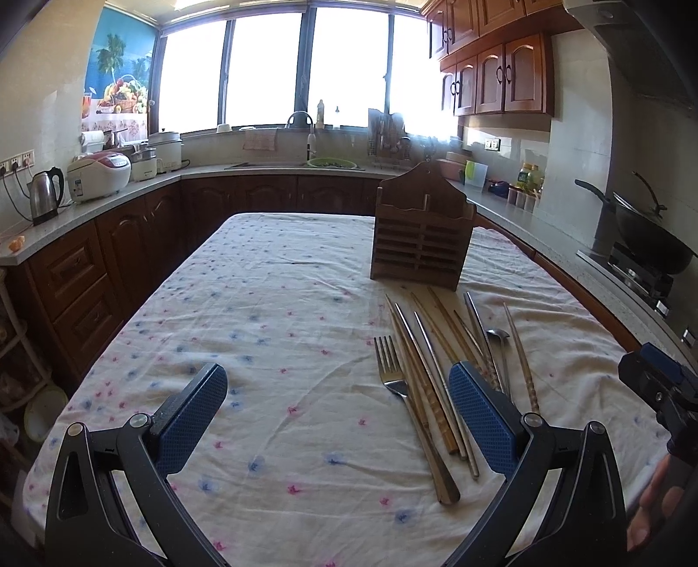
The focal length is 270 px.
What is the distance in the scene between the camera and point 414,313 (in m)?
0.33

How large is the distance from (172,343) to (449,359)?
301 millimetres

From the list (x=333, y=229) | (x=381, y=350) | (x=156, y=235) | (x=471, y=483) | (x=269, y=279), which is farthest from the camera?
(x=156, y=235)

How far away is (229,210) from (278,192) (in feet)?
1.00

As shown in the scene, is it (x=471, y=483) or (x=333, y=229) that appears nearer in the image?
(x=471, y=483)

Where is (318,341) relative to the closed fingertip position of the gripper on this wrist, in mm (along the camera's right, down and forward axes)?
(-18, 23, 149)

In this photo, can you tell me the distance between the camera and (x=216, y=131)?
172.4 centimetres

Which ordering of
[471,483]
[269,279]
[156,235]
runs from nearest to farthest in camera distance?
[471,483], [269,279], [156,235]

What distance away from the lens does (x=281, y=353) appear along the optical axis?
0.26 metres

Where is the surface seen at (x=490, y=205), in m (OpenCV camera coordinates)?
(0.588, -0.307, 0.872)

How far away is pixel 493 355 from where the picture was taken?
0.27 m

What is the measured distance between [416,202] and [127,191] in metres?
1.27

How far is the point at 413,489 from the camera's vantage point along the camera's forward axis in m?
0.14

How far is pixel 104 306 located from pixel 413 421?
1.14 metres

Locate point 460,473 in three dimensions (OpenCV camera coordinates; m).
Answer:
(0.093, 0.140, 0.151)

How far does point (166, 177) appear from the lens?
1236mm

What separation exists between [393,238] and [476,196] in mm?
909

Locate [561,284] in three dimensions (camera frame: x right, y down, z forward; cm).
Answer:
(52.5, -0.4, 46.3)

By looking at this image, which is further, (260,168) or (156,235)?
(260,168)

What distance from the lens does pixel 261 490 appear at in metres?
0.14

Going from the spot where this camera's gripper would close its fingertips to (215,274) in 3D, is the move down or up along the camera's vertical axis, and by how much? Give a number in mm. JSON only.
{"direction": "up", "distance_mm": 53}

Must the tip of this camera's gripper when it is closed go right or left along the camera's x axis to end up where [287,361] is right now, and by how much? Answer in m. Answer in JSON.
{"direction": "left", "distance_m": 0.046}

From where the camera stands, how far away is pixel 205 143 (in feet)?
5.47

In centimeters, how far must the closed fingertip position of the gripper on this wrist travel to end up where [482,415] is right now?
7.6

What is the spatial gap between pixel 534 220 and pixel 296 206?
1.16 m

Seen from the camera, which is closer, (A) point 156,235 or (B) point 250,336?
(B) point 250,336

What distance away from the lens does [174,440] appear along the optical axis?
0.06 metres
